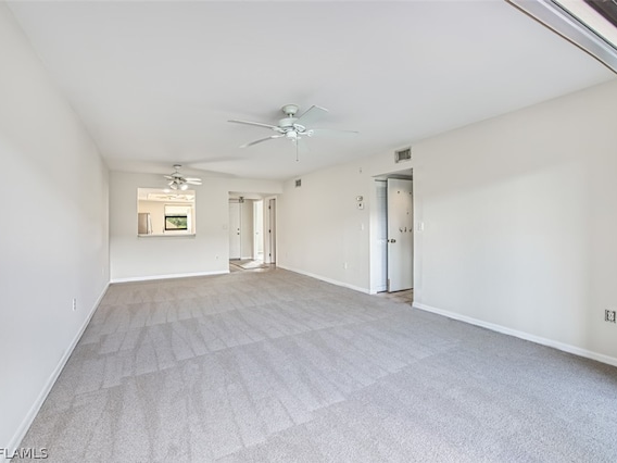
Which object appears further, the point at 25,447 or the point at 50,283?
the point at 50,283

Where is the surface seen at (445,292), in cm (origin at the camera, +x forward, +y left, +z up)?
(388, -183, -81)

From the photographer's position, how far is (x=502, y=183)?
3.21 m

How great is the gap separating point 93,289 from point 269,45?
163 inches

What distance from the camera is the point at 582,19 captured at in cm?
120

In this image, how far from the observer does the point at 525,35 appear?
1.84 metres

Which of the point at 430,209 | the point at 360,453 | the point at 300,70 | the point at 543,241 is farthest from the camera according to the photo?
the point at 430,209

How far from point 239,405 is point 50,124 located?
8.36 ft

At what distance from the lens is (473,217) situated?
352 centimetres

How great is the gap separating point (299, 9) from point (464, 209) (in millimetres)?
2950

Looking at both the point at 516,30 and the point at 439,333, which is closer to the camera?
the point at 516,30

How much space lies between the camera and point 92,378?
94.5 inches

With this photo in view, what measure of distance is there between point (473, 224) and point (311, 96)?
2.41 m

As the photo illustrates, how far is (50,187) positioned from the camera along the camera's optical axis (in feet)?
7.66

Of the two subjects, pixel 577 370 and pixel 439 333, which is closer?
pixel 577 370

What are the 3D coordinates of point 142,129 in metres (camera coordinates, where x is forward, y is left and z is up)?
(3.76, 2.04, 1.26)

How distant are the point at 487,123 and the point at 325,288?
12.2 ft

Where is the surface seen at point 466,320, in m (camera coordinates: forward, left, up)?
(3.61, -1.96, -1.09)

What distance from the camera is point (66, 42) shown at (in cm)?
198

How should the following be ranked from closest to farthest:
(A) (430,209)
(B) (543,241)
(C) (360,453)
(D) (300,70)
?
(C) (360,453)
(D) (300,70)
(B) (543,241)
(A) (430,209)

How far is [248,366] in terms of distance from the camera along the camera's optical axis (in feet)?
8.39

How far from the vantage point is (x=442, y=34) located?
1.85 m

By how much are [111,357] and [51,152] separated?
182 centimetres
